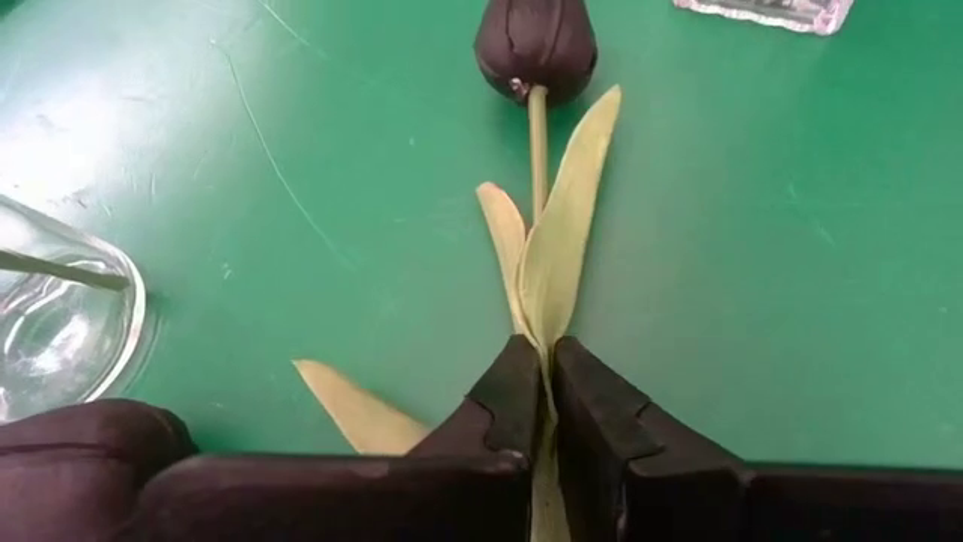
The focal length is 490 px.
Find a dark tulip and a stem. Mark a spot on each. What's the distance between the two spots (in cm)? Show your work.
Dark tulip: at (536, 50), depth ≈ 12.4 cm
Stem: at (536, 95), depth ≈ 13.0 cm
Offset in the image plane ≈ 0.9 cm
Depth offset = 13.0 - 12.4 = 0.6 cm
Total distance = √(offset in the image plane² + depth offset²) = √(0.9² + 0.6²) = 1.1 cm
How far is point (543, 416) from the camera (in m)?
0.090
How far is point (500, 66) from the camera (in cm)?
12.8
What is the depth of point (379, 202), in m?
0.145
